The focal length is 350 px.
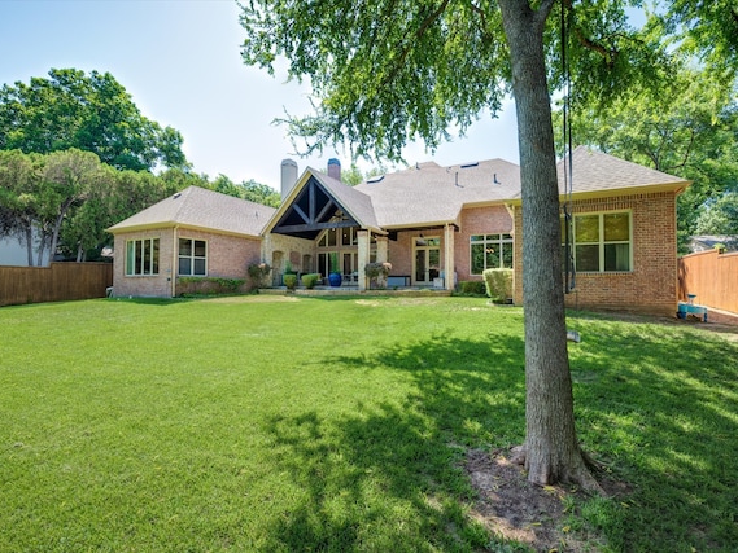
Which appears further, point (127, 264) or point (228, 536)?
point (127, 264)

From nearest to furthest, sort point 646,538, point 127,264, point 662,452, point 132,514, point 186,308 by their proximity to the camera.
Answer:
1. point 646,538
2. point 132,514
3. point 662,452
4. point 186,308
5. point 127,264

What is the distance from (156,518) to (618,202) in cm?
1233

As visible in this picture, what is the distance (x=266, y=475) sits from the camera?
106 inches

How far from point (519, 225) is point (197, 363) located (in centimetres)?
973

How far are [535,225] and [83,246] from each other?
26.4 metres

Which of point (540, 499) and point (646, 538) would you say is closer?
point (646, 538)

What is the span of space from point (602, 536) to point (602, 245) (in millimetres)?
10479

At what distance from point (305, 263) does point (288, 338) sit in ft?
52.2

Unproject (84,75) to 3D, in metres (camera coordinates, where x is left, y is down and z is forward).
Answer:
(30.38, -21.60, 39.22)

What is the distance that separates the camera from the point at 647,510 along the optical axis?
85.4 inches

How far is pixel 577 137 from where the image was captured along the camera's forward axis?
1173 centimetres

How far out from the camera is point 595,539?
196 cm

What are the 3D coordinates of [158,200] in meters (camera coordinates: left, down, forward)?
(14.07, -5.15, 24.34)

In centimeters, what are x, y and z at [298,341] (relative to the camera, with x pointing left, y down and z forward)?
(142, 134, 731)

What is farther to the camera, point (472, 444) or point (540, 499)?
point (472, 444)

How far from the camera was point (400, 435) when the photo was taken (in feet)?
10.8

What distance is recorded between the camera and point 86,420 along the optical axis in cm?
370

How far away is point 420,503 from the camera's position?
7.72 ft

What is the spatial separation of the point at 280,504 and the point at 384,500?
69 centimetres

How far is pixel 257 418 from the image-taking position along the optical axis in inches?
145

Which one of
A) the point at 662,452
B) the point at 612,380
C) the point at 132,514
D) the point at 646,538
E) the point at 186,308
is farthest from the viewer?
the point at 186,308

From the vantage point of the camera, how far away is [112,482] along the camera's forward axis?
2.65m
